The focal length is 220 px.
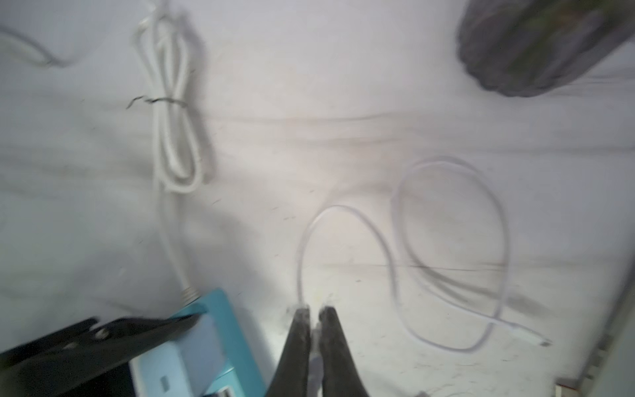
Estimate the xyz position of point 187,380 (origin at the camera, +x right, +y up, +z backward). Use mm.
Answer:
(-80, -110, -141)

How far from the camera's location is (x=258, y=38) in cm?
22.7

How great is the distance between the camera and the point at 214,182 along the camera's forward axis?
0.22m

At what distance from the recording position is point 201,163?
21.9cm

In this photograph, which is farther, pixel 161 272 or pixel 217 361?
pixel 161 272

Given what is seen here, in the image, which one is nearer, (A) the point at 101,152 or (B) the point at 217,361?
(B) the point at 217,361

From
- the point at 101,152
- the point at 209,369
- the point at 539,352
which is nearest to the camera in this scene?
the point at 209,369

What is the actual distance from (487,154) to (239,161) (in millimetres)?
227

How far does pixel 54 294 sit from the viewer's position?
22.0 centimetres

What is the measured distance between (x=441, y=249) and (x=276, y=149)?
0.17 meters

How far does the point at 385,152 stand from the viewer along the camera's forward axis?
0.20 metres

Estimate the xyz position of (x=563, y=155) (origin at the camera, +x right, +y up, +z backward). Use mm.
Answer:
(216, 32, -192)

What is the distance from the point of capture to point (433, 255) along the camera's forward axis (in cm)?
19.3

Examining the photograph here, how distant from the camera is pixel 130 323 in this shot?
15.0 cm

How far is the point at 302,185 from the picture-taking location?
0.21m

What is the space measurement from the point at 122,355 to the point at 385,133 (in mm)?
242

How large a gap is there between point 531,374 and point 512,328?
0.03 metres
